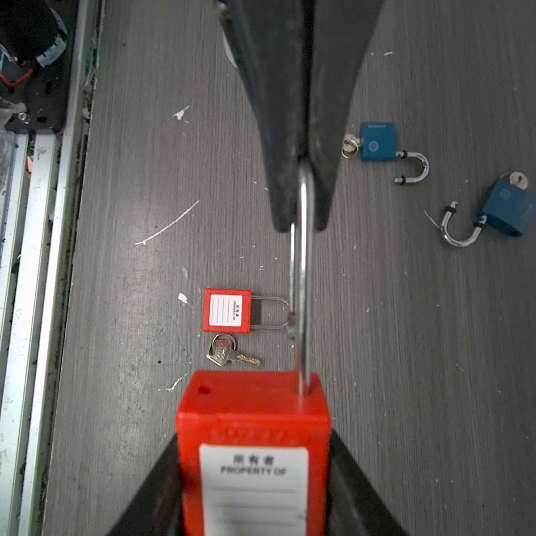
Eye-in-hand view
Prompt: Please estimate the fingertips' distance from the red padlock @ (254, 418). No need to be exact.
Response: 3 cm

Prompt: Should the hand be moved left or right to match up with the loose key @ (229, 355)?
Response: Left

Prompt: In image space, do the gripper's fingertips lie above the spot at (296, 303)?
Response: No

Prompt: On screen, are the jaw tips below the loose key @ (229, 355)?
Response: Yes

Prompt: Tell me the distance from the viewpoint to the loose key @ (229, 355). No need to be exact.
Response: 29 cm

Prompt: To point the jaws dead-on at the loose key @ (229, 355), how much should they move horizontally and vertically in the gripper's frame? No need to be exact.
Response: Left: 2 cm / down: 11 cm

